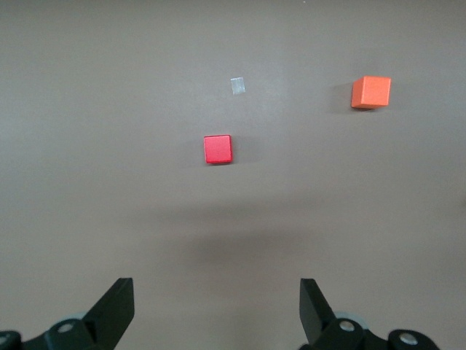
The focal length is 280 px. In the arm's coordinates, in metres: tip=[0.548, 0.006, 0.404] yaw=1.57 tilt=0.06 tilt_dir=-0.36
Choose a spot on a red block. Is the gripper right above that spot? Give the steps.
Red block: pixel (217, 149)
Going straight down, the gripper lands at: (234, 179)
Offset right in the image ≈ -0.030 m
Offset up in the image ≈ 0.060 m
Image right, in the arm's axes = (cos(yaw), sin(yaw)) = (cos(1.57), sin(1.57)) = (0.001, 1.000)
Image up, in the arm's axes = (-sin(yaw), cos(yaw)) = (-1.000, 0.001)
Move = offset right × image right + offset up × image up = -0.030 × (0.001, 1.000) + 0.060 × (-1.000, 0.001) = (-0.060, -0.030) m
New position = tip + move = (0.548, 0.006) + (-0.060, -0.030) = (0.488, -0.024) m
Distance to move = √((-0.060)² + (-0.030)²) = 0.067 m
Lined up (within 0.02 m)? 0.067 ≥ 0.02, so no
